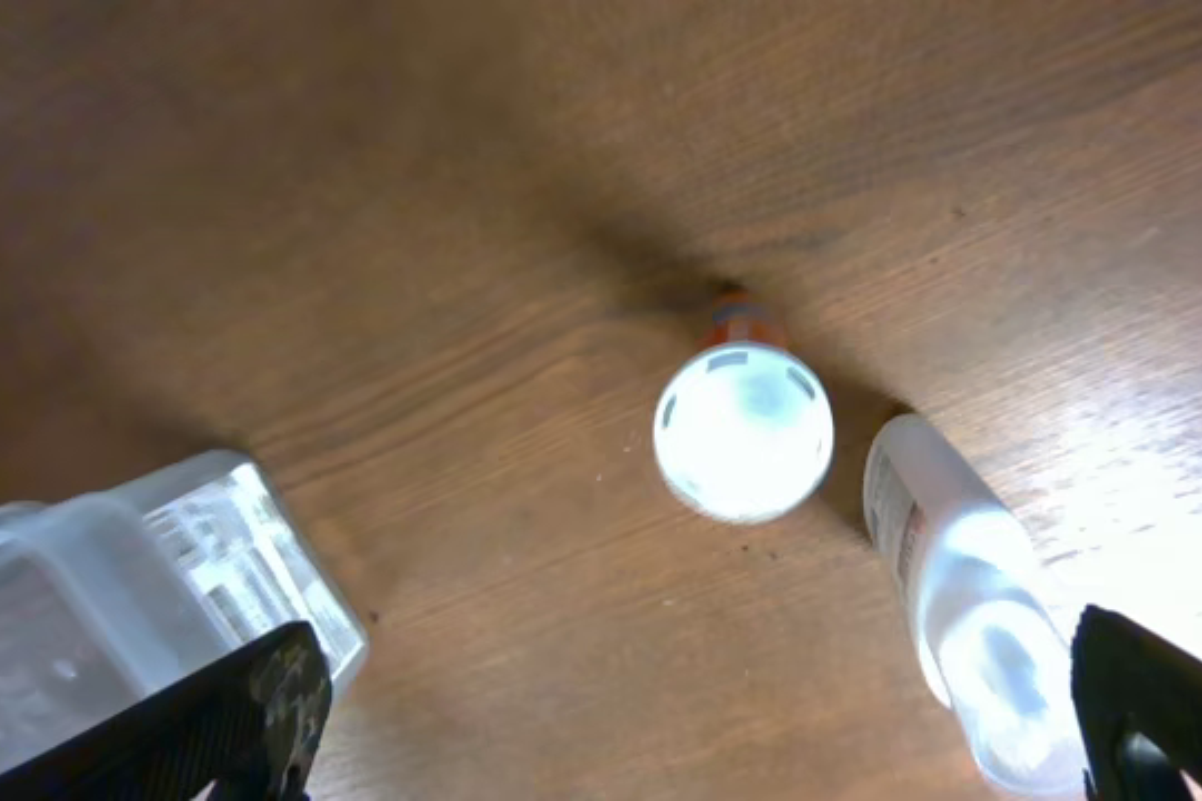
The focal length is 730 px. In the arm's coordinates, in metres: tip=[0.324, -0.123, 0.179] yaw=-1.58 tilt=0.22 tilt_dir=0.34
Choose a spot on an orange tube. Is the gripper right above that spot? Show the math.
Orange tube: at (742, 430)
Going straight down, the gripper lands at: (690, 519)
Error right in the image ≈ 0.010 m
Error up in the image ≈ 0.019 m
Image right, in the arm's axes = (cos(yaw), sin(yaw)) = (cos(-1.58), sin(-1.58)) = (-0.009, -1.000)
Image up, in the arm's axes = (-sin(yaw), cos(yaw)) = (1.000, -0.009)
Move = error right × image right + error up × image up = 0.010 × (-0.009, -1.000) + 0.019 × (1.000, -0.009) = (0.019, -0.010) m
New position = tip + move = (0.324, -0.123) + (0.019, -0.010) = (0.343, -0.133) m
Distance to move = √(0.019² + (-0.010)²) = 0.021 m
Lined up (within 0.02 m)? 0.021 ≥ 0.02, so no
